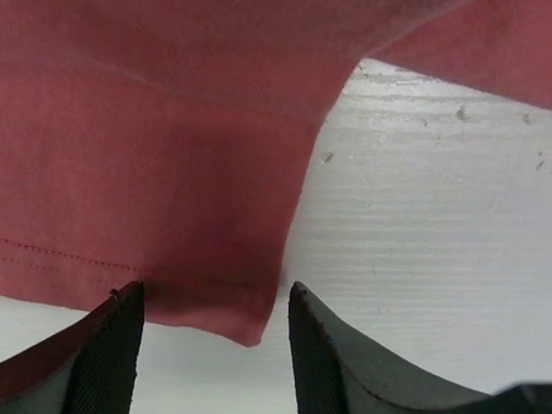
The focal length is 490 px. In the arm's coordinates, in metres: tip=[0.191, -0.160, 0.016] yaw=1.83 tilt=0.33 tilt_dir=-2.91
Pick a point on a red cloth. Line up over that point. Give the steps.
Red cloth: pixel (72, 116)
Going straight down, the gripper lands at: (211, 299)
Error right in the image: about -0.035 m
Error up in the image: about 0.059 m
Image right, in the arm's axes = (cos(yaw), sin(yaw)) = (cos(1.83), sin(1.83)) = (-0.256, 0.967)
Image up, in the arm's axes = (-sin(yaw), cos(yaw)) = (-0.967, -0.256)
Move = error right * image right + error up * image up = -0.035 * (-0.256, 0.967) + 0.059 * (-0.967, -0.256) = (-0.048, -0.049) m
Target = tip + move = (0.191, -0.160) + (-0.048, -0.049) = (0.143, -0.209) m
Length of the move = sqrt((-0.048)^2 + (-0.049)^2) = 0.069 m
Lined up before the move (within 0.02 m)? 0.069 >= 0.02, so no
